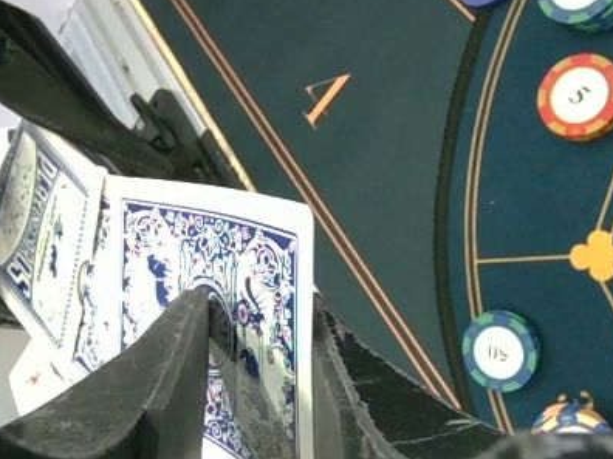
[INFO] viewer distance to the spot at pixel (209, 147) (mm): 537
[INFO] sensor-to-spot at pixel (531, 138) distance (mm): 359
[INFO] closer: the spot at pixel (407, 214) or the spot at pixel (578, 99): spot at pixel (578, 99)
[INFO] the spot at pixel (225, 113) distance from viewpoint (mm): 527
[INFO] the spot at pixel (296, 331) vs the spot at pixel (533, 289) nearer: spot at pixel (296, 331)
